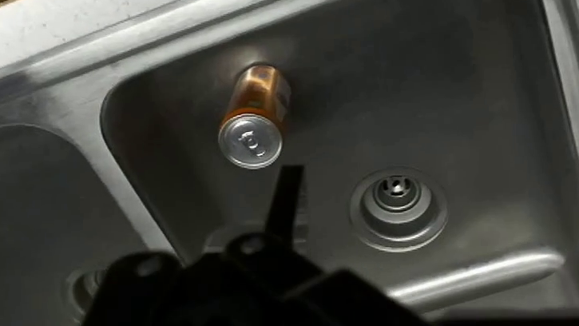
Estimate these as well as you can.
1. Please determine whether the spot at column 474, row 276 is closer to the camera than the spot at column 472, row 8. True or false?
False.
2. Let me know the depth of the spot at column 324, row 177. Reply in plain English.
The camera is separated from the spot at column 324, row 177 by 0.653 meters.
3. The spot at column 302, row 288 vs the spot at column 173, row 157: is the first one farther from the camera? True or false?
False.
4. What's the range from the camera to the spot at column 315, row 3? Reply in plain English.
Looking through the camera, the spot at column 315, row 3 is about 0.418 meters away.
